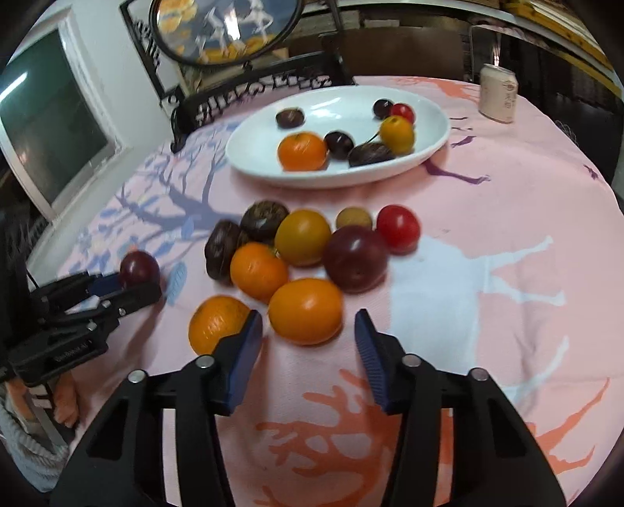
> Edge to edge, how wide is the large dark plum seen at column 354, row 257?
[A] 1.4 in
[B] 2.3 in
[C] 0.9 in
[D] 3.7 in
[A] 1.4 in
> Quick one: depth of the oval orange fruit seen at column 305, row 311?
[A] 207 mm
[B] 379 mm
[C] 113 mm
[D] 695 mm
[C] 113 mm
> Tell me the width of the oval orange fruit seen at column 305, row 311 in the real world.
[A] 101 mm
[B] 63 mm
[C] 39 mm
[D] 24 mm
[C] 39 mm
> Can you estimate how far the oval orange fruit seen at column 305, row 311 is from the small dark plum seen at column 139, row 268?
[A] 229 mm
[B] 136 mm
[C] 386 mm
[B] 136 mm
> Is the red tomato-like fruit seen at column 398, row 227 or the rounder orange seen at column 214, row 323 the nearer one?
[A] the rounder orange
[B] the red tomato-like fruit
[A] the rounder orange
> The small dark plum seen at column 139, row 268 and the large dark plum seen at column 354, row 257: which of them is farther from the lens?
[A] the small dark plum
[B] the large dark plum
[A] the small dark plum
